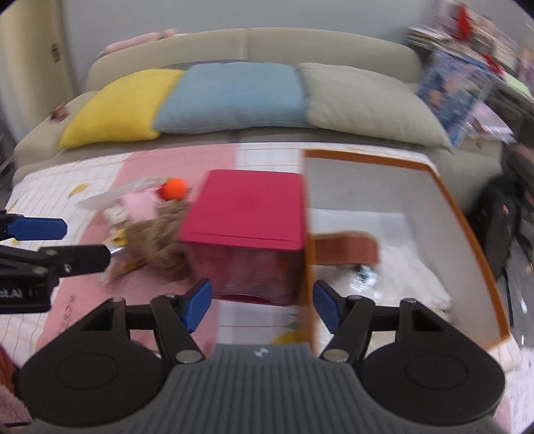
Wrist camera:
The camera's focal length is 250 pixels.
Operator: If the arm swaps the places of the red lid and the brown knotted plush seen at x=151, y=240, which way does the red lid travel in the image, left or right?
Robot: Left
Operator: If the image is rotated 180 degrees, which side of the red lid does the brown knotted plush end up on: right or left?
Robot: Right
